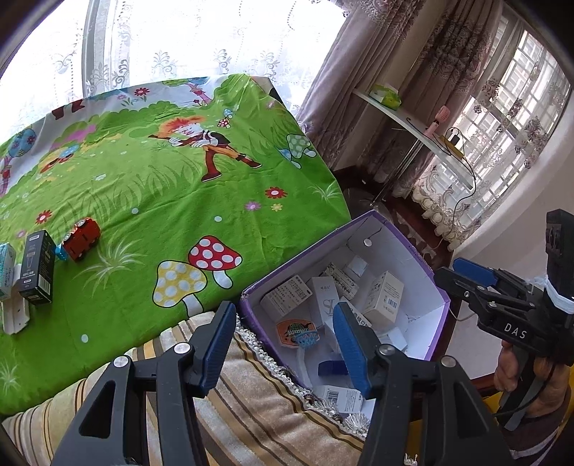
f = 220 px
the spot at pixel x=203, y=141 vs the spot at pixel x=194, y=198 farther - The spot at pixel x=203, y=141
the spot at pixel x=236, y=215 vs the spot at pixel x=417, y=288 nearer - The spot at pixel x=236, y=215
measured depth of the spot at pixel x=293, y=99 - 88.6 centimetres
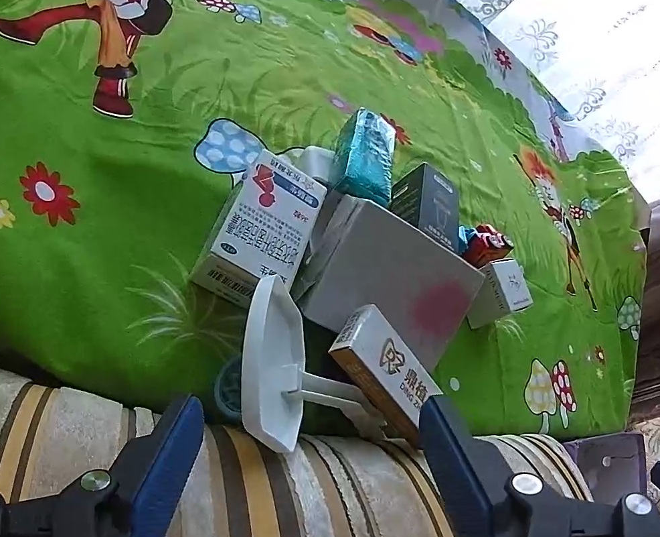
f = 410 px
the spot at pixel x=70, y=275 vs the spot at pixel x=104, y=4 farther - The spot at pixel x=104, y=4
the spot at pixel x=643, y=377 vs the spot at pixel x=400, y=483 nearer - The spot at pixel x=400, y=483
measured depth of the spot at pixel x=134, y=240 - 19.0 centimetres
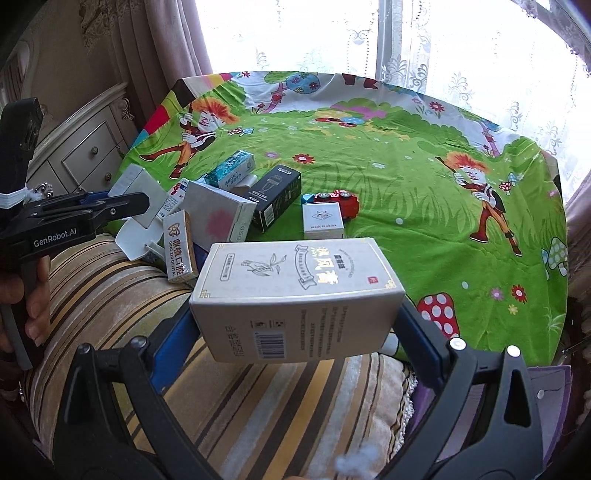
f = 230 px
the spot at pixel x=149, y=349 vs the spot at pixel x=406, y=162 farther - The spot at pixel x=406, y=162
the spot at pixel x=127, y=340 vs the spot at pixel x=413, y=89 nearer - The spot at pixel x=127, y=340
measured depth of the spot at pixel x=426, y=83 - 47.9 centimetres
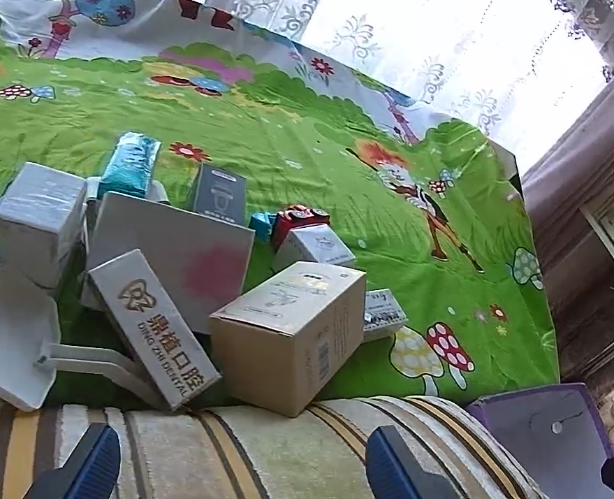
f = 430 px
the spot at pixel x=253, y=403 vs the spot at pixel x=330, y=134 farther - The spot at pixel x=330, y=134
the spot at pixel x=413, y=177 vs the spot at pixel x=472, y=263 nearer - The spot at pixel x=472, y=263
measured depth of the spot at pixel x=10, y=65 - 38.3 centimetres
